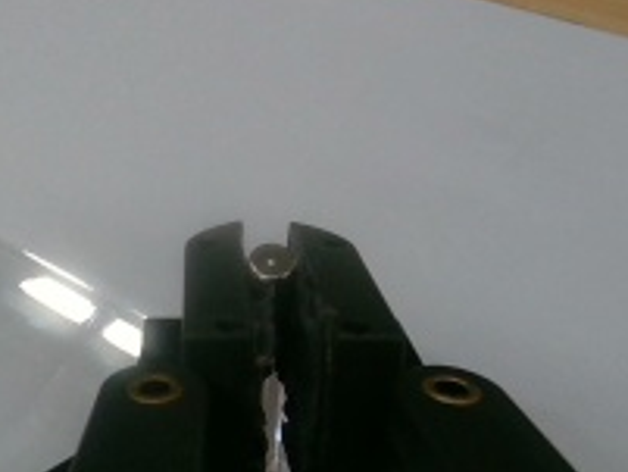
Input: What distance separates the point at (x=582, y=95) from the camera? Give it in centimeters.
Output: ~21 centimetres.
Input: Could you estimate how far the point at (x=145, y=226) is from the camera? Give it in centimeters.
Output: ~17 centimetres.
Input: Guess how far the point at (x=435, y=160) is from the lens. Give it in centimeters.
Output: ~19 centimetres.
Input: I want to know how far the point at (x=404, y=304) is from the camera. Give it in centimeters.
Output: ~16 centimetres.
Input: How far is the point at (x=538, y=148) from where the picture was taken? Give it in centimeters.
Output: ~20 centimetres.
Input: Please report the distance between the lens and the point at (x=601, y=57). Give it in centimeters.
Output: ~23 centimetres.
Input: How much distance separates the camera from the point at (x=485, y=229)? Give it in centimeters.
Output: ~18 centimetres.
